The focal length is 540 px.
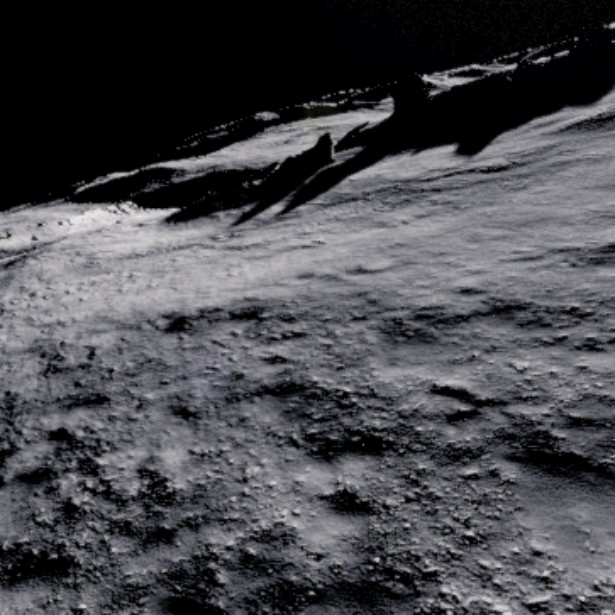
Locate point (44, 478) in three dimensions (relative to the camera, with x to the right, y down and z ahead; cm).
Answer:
(-413, 261, 870)

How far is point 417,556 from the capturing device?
585cm

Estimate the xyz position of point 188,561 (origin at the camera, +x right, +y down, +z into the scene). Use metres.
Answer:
(-1.37, 2.80, 6.54)

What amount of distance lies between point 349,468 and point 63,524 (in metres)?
3.96

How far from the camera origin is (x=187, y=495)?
7.56 metres

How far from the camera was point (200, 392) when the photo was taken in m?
10.1

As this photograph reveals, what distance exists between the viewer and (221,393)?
984 centimetres

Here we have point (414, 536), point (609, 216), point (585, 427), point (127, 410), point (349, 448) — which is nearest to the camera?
point (414, 536)

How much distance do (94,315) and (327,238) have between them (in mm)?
8237

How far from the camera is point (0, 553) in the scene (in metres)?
7.42

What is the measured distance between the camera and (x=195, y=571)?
639 centimetres

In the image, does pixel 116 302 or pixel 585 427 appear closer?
pixel 585 427

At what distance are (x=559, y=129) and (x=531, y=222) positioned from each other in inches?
576

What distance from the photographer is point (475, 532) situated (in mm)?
5942

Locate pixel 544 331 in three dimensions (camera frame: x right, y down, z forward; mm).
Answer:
(3717, 294, 9018)

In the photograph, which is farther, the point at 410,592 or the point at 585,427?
the point at 585,427

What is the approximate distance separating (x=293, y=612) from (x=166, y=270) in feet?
52.7

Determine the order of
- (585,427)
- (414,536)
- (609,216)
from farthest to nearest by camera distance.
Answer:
(609,216), (585,427), (414,536)

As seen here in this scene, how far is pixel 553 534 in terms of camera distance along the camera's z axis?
224 inches

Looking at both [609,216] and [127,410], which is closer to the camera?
[127,410]

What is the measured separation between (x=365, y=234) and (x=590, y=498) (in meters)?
13.1

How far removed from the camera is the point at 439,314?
10586 mm

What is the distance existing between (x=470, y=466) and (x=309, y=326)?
5.49 meters
